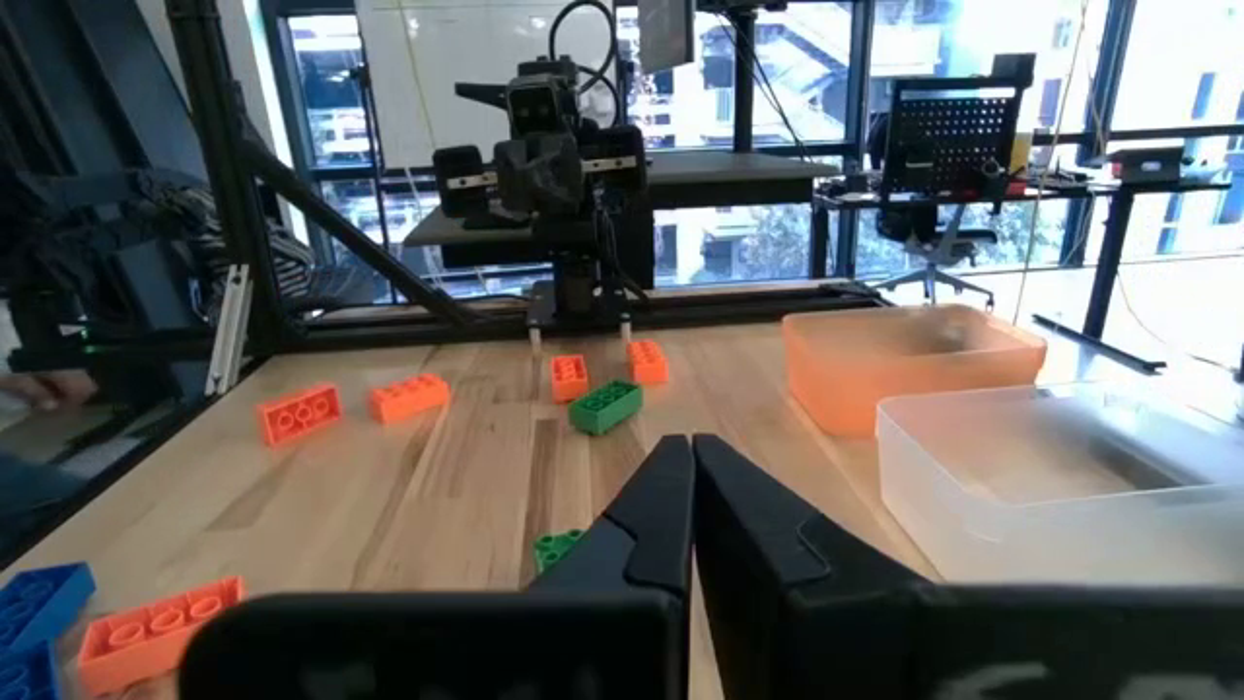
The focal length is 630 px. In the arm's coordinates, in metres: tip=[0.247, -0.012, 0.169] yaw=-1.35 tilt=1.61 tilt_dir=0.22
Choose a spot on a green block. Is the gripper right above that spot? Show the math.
Green block: pixel (611, 405)
Going straight down, the gripper lands: below the image
Gap right in the image ≈ -0.035 m
Gap up in the image ≈ 0.381 m
Image right, in the arm's axes = (cos(yaw), sin(yaw)) = (cos(-1.35), sin(-1.35)) = (0.219, -0.976)
Image up, in the arm's axes = (-sin(yaw), cos(yaw)) = (0.976, 0.219)
Move = gap right × image right + gap up × image up = -0.035 × (0.219, -0.976) + 0.381 × (0.976, 0.219) = (0.364, 0.118) m
Goal = tip + move = (0.247, -0.012) + (0.364, 0.118) = (0.611, 0.106) m
Distance to move = √(0.364² + 0.118²) = 0.383 m
Lined up (within 0.02 m)? 0.383 ≥ 0.02, so no
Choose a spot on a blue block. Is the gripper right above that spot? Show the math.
Blue block: pixel (45, 594)
Going straight down, the gripper lands: below the image
Gap right in the image ≈ -0.320 m
Gap up in the image ≈ 0.166 m
Image right, in the arm's axes = (cos(yaw), sin(yaw)) = (cos(-1.35), sin(-1.35)) = (0.219, -0.976)
Image up, in the arm's axes = (-sin(yaw), cos(yaw)) = (0.976, 0.219)
Move = gap right × image right + gap up × image up = -0.320 × (0.219, -0.976) + 0.166 × (0.976, 0.219) = (0.092, 0.349) m
Goal = tip + move = (0.247, -0.012) + (0.092, 0.349) = (0.339, 0.337) m
Distance to move = √(0.092² + 0.349²) = 0.361 m
Lined up (within 0.02 m)? 0.361 ≥ 0.02, so no
